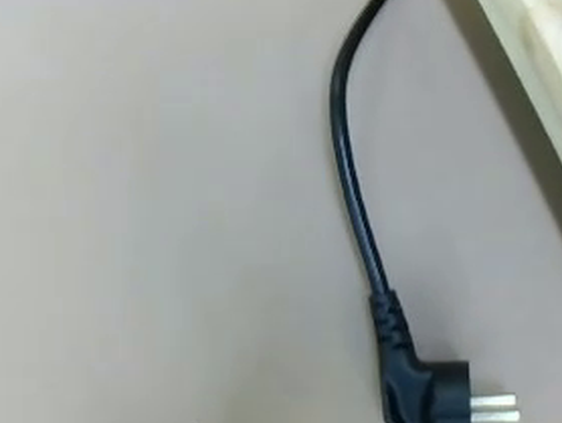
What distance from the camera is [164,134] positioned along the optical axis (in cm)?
29.9

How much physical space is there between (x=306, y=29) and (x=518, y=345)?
0.16m

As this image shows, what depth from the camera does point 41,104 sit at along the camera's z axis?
11.85 inches

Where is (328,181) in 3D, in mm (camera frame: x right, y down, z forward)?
(19, -12, 297)

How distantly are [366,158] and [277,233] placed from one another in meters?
0.05

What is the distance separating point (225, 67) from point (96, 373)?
0.14 m

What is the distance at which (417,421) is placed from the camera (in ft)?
0.85

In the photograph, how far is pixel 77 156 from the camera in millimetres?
297

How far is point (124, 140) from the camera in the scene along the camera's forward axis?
299mm

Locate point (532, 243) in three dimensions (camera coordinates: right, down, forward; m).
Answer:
(0.105, 0.013, 0.293)

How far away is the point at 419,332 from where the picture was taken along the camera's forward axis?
11.28 inches

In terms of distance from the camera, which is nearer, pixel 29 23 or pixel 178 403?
pixel 178 403

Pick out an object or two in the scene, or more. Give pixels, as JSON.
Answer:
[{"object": "cable", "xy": [342, 140]}]

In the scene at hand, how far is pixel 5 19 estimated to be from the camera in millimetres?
308

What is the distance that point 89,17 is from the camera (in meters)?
0.31

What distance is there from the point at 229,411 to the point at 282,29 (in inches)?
6.30
